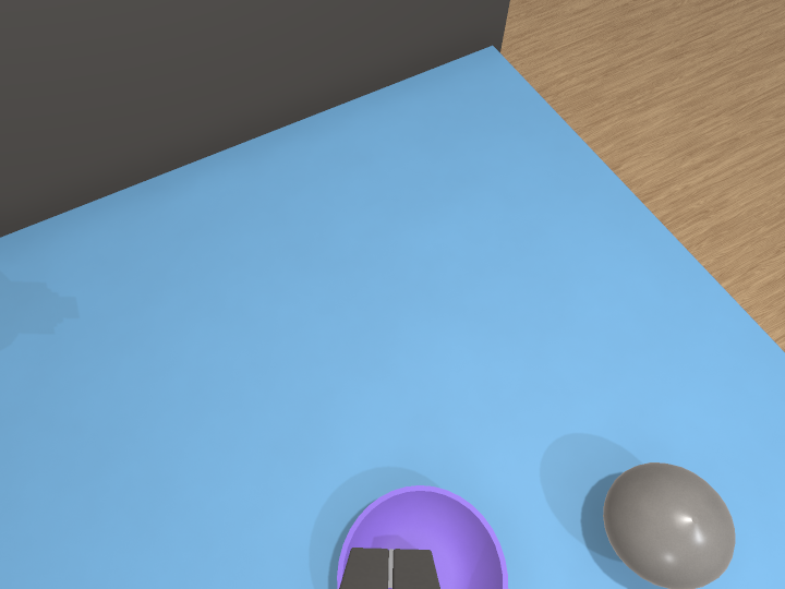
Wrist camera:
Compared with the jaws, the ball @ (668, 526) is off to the right.
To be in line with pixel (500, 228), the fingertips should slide 8.5 cm right.
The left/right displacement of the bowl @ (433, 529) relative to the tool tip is 2.3 cm right.
